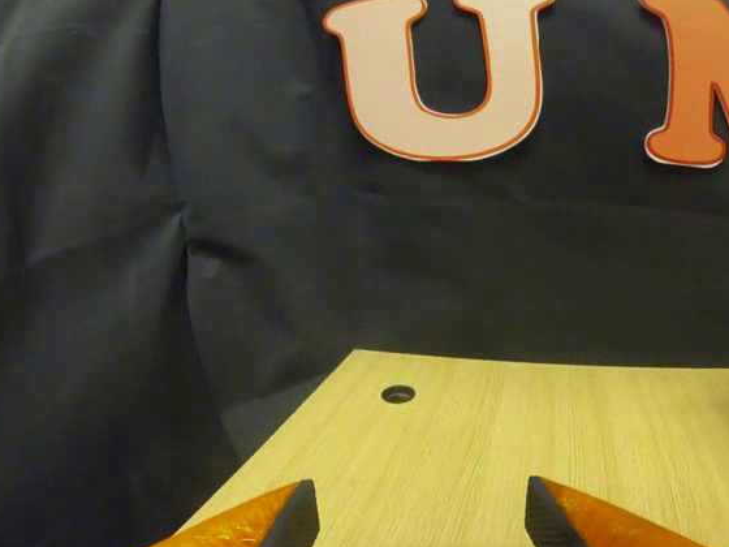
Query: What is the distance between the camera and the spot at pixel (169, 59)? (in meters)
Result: 0.474 m
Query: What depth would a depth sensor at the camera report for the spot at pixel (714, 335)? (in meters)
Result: 0.471 m
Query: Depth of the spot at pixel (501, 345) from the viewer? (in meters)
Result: 0.616 m
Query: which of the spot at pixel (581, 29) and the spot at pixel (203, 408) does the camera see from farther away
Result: the spot at pixel (203, 408)
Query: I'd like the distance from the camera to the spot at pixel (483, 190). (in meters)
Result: 0.532 m
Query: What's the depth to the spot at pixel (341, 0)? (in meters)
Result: 0.479 m
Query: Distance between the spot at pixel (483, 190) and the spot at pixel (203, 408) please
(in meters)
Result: 0.600 m
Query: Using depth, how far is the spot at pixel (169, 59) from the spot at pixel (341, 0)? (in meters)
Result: 0.257 m
